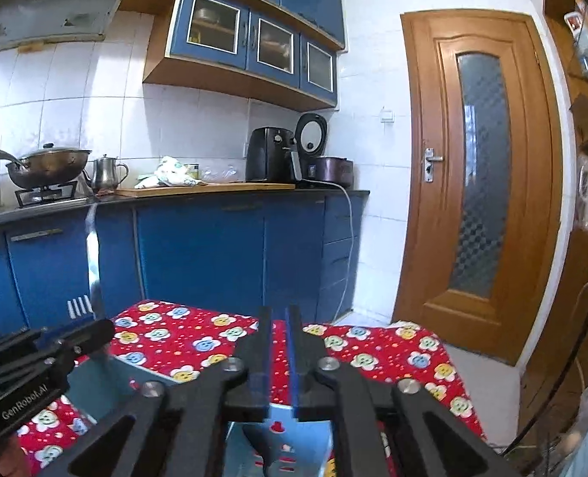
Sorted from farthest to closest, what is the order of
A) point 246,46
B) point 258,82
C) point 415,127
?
point 415,127 > point 258,82 > point 246,46

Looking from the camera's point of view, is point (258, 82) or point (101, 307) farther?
point (258, 82)

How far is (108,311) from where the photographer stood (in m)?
0.58

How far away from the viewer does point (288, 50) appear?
1.13 m

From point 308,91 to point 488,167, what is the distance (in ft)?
3.39

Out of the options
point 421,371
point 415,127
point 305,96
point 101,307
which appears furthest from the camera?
point 305,96

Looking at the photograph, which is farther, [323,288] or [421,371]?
[323,288]

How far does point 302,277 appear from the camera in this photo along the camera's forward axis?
1.21 m

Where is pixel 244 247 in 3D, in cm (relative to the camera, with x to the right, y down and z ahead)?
(-17.3, 3.0, 91.7)

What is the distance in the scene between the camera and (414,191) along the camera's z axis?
1290 mm

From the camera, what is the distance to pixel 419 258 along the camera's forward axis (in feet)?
4.31

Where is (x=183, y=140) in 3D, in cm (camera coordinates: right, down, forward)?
(-53.4, -48.8, 114.7)

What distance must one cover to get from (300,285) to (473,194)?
0.99 metres

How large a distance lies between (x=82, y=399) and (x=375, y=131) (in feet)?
5.29

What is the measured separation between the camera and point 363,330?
1.354 feet

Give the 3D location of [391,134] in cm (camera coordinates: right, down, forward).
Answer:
(56.1, -58.9, 133.6)

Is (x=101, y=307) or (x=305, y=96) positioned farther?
(x=305, y=96)

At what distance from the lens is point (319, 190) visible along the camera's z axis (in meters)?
1.15

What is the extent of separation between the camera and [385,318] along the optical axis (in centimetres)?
152.2

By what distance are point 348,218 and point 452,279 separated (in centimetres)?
67.2

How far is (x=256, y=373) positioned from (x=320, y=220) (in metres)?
1.17

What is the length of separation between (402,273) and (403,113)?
2.964 feet

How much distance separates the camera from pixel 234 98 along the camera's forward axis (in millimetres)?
1300
